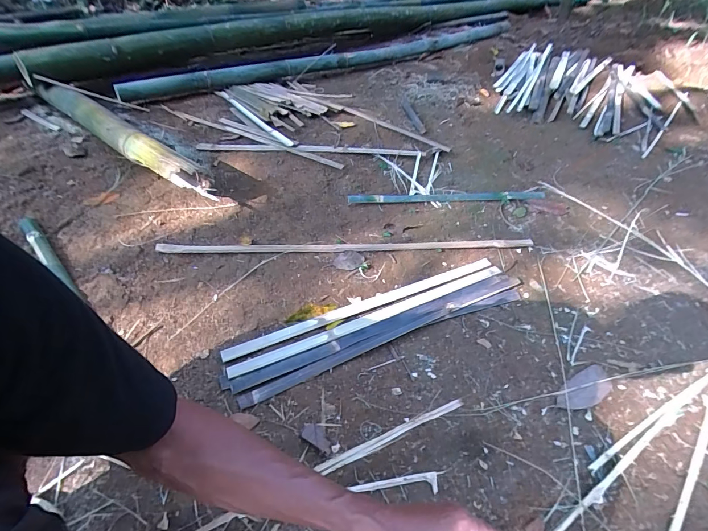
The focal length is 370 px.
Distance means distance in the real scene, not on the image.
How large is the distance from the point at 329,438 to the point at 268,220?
2.141 feet

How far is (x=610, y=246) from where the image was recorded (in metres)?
1.06

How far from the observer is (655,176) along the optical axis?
1311 millimetres

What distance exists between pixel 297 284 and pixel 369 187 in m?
0.48

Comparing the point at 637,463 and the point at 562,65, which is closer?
the point at 637,463

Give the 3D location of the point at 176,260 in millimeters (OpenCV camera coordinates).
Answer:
(-463, -13, 947)

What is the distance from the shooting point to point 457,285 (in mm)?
942

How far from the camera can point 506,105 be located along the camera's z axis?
173.1cm

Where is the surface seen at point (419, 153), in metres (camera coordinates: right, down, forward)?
(0.238, -0.408, 1.329)

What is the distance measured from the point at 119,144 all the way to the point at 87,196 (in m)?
0.20

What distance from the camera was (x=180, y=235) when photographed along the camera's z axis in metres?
1.02

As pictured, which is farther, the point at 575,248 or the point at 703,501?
the point at 575,248

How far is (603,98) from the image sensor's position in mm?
1768

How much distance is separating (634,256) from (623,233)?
93 mm

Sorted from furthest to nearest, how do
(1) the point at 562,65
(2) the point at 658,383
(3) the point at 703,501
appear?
(1) the point at 562,65
(2) the point at 658,383
(3) the point at 703,501

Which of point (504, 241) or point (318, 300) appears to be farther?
point (504, 241)

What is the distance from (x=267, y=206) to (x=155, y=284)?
15.42 inches

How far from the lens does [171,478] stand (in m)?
0.33

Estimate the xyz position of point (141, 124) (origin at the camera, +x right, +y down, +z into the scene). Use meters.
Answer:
(-0.870, -0.576, 1.489)

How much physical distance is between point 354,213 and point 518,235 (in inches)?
19.55

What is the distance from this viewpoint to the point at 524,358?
31.52 inches

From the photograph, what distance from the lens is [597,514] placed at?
589 millimetres

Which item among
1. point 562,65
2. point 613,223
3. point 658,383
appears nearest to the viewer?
point 658,383
